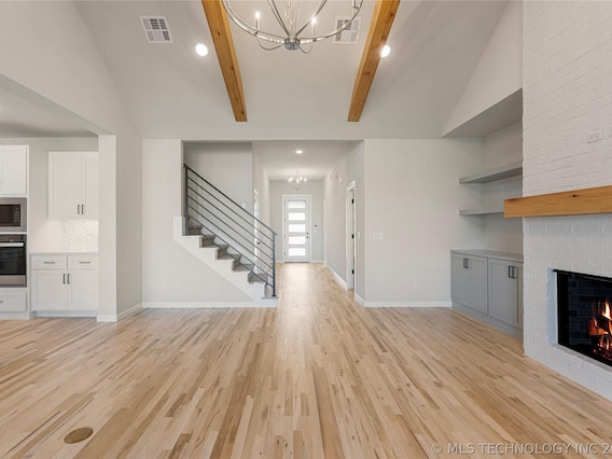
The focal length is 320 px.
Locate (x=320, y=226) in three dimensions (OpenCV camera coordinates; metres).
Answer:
(0.52, -0.10, 11.87)

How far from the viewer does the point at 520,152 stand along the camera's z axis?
4605 millimetres

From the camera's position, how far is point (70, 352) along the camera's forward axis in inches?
129

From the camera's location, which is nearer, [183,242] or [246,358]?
[246,358]

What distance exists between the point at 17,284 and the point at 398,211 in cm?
584

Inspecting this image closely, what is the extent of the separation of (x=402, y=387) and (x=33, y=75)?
14.3ft

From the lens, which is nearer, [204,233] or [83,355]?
[83,355]

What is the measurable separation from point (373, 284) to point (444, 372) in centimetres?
248

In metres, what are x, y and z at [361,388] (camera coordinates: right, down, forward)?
(0.44, 1.26, 2.57)

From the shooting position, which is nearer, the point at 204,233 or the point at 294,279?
the point at 204,233

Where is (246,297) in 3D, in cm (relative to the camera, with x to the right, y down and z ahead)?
(-99, 113, 528)

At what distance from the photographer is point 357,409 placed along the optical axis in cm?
226

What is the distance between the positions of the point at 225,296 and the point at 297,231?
22.1 feet

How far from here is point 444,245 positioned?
5.38 m

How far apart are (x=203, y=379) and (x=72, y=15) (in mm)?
4141

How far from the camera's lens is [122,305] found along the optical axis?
14.9ft

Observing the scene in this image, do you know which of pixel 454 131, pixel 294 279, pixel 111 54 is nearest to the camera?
pixel 111 54

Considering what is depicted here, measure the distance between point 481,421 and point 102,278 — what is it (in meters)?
4.59

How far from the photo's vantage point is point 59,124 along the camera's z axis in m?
4.46

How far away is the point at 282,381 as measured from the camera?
267 centimetres

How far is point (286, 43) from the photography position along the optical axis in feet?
7.36

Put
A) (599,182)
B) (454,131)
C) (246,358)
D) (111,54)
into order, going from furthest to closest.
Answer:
(454,131) → (111,54) → (246,358) → (599,182)

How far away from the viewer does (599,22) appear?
2.53 meters
